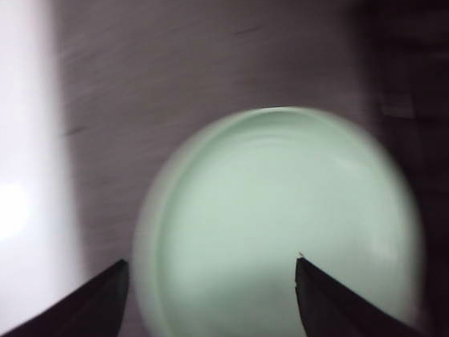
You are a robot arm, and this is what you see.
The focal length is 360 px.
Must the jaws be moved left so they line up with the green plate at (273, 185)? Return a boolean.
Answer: False
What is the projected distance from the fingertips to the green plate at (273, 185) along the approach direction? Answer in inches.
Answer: 5.9 inches
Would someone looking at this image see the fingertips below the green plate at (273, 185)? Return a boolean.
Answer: True
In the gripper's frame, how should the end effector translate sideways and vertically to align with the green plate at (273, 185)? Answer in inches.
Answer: Right: 1.8 inches / down: 1.1 inches
